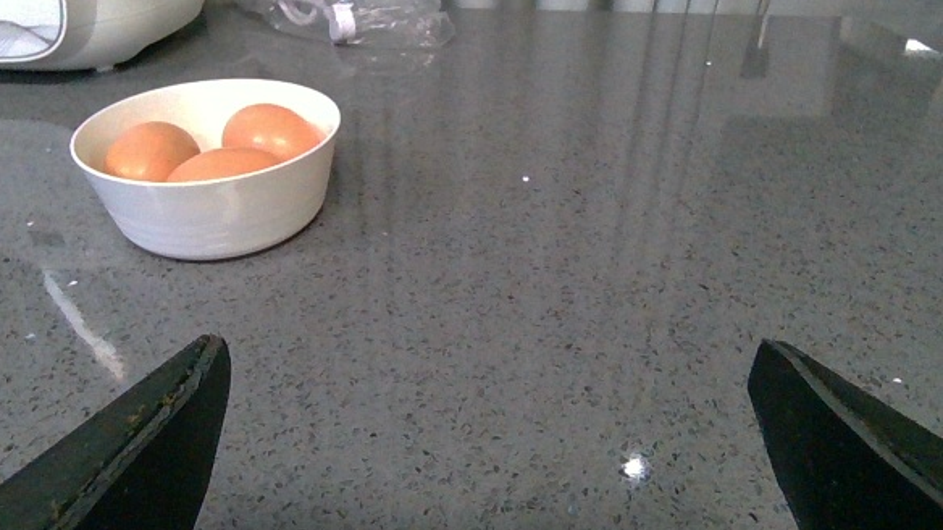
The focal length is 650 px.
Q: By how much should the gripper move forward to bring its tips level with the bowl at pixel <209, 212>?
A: Along the tool axis, the bowl at pixel <209, 212> sits beyond the tool tip by 14.7 centimetres.
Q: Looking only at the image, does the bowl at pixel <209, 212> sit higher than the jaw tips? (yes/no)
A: Yes.
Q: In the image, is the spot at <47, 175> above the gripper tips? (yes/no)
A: Yes.
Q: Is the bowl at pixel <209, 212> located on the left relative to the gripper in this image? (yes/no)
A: yes
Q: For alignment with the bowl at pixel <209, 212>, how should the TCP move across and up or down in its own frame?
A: Aligning the claw with the bowl at pixel <209, 212> in the gripper's own frame takes 9.6 centimetres left and 5.9 centimetres down.
